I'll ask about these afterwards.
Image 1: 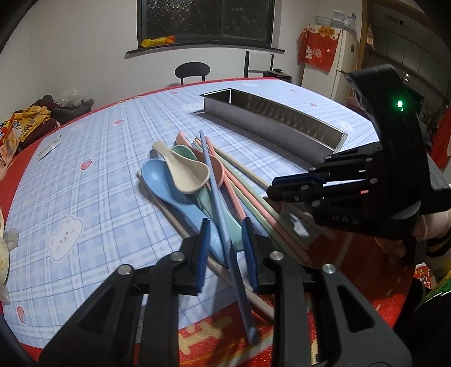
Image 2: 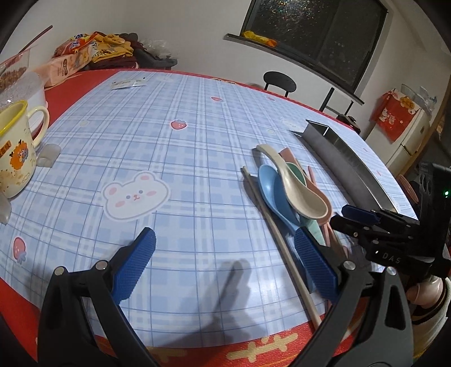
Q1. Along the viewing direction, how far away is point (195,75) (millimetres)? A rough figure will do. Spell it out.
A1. four hundred ninety-five millimetres

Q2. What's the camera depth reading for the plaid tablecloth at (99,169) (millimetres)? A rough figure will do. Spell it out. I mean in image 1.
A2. two hundred seventeen millimetres

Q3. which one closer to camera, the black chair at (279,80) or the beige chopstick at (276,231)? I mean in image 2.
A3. the beige chopstick

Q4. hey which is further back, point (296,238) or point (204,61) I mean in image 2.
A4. point (204,61)

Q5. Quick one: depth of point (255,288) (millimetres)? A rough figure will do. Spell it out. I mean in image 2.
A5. one hundred twenty-three millimetres

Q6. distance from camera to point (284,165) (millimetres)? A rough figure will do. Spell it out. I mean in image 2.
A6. two hundred nine millimetres

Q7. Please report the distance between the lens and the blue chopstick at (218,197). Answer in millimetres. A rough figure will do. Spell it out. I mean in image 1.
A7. one hundred fifty-three millimetres

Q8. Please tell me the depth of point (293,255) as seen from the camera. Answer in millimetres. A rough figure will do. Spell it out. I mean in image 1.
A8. one hundred thirty-seven millimetres

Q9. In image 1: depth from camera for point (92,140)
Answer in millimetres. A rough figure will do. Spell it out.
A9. two hundred eighty-three millimetres

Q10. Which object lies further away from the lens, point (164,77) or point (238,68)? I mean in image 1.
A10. point (238,68)

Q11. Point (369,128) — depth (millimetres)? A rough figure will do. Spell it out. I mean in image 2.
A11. one thousand five hundred ninety-two millimetres

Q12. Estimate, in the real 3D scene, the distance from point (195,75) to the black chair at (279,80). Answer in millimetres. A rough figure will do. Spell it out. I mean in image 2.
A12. eight hundred five millimetres

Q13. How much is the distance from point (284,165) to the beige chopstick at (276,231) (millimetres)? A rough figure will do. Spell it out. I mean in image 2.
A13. eighty-seven millimetres

